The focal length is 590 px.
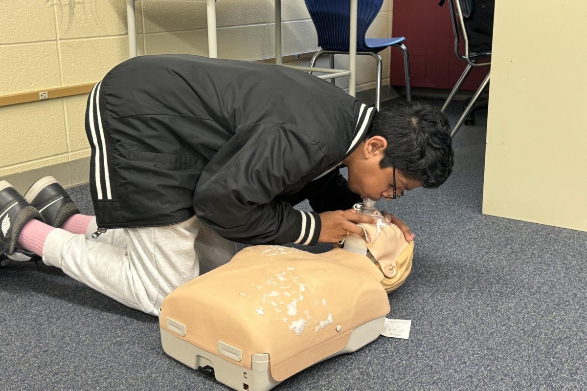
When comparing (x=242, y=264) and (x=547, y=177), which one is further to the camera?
(x=547, y=177)

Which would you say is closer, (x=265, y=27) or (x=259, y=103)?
(x=259, y=103)

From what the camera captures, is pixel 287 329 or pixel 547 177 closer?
pixel 287 329

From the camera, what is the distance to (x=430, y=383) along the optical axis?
3.66 ft

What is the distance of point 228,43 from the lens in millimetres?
2906

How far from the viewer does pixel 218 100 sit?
4.12 feet

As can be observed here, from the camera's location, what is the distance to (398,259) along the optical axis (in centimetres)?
140

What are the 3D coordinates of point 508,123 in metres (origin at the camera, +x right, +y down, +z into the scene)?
(0.70, -0.23, 1.90)

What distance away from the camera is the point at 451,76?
3.99 metres

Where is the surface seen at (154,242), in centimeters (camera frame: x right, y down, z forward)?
(-31, 10, 130)

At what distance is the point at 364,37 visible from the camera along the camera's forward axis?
2885 millimetres

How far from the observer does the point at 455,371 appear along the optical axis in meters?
1.15

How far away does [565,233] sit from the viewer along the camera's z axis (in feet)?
6.08

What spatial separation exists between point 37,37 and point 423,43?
268cm

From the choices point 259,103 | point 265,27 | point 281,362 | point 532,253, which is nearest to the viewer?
point 281,362

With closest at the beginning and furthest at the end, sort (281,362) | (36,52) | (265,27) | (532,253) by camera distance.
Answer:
1. (281,362)
2. (532,253)
3. (36,52)
4. (265,27)

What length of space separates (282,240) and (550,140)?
40.1 inches

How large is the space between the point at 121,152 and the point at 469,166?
1752 mm

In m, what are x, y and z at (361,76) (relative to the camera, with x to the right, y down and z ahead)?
(0.45, -0.80, 3.92)

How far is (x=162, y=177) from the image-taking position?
126 cm

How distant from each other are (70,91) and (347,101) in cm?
140

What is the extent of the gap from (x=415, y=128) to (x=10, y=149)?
5.10 feet

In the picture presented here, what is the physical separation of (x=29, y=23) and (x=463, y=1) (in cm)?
169
